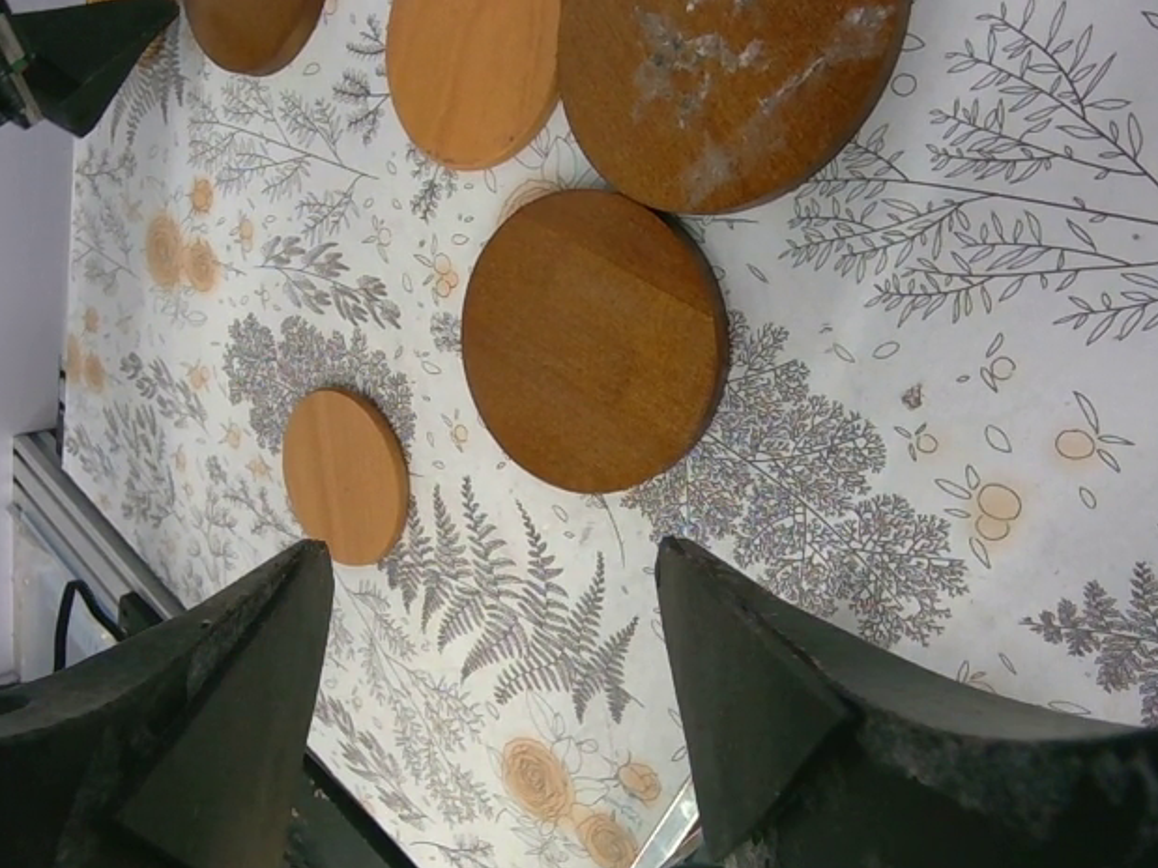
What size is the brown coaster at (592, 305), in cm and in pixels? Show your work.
Real size ~ 10.6 cm
Edges: (594, 191), (594, 492)
Size in pixels = 492 - 191 = 301 px
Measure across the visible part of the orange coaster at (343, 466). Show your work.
Real size ~ 8.8 cm
Edges: (327, 390), (364, 564)
Size in pixels = sqrt((364 - 327)**2 + (564 - 390)**2) = 178 px
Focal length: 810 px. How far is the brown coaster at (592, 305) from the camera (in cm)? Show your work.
Depth = focal length * real size / size in pixels = 810 * 10.6 / 301 = 28.5 cm
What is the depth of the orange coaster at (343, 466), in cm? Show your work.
Depth = focal length * real size / size in pixels = 810 * 8.8 / 178 = 40.0 cm
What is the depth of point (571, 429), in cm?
30.1
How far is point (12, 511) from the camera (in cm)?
73.1
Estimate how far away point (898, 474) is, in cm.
24.1
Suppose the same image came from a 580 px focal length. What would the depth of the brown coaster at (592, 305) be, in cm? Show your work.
Depth = focal length * real size / size in pixels = 580 * 10.6 / 301 = 20.4 cm
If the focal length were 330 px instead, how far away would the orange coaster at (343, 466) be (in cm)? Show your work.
Depth = focal length * real size / size in pixels = 330 * 8.8 / 178 = 16.3 cm
